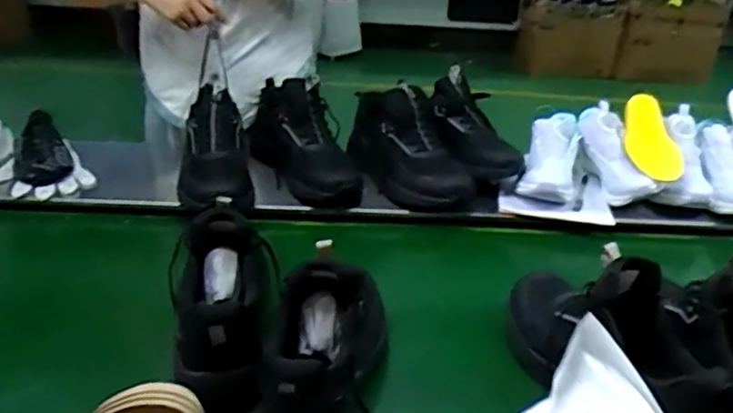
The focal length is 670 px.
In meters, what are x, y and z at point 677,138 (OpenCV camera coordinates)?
(0.537, -0.117, 1.156)

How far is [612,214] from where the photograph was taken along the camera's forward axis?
44.51 inches

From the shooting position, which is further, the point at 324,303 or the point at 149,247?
the point at 149,247

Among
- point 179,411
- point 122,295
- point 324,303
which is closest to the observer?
point 179,411

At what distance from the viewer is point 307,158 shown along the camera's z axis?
43.60 inches

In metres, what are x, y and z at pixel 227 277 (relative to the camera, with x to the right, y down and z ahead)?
(-0.163, 0.084, 0.790)

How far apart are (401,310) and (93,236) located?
19.94 inches

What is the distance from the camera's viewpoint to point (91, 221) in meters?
1.072

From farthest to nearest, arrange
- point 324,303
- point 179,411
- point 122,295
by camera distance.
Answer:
point 122,295 → point 324,303 → point 179,411

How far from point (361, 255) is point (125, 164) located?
1.674 ft

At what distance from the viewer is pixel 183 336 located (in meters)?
0.693

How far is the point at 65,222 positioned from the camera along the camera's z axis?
106.7 centimetres

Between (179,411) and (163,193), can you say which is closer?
(179,411)

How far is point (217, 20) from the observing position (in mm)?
1091

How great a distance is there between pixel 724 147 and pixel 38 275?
3.836ft

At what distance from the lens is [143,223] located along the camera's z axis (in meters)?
1.072

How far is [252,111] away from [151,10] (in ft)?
0.841

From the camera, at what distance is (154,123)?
123.8 cm

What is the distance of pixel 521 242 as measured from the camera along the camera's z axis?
107.4 centimetres

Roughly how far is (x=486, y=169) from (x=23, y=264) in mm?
768

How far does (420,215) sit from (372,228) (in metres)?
0.083

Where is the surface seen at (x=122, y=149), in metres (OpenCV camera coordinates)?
(-0.467, -0.109, 1.284)
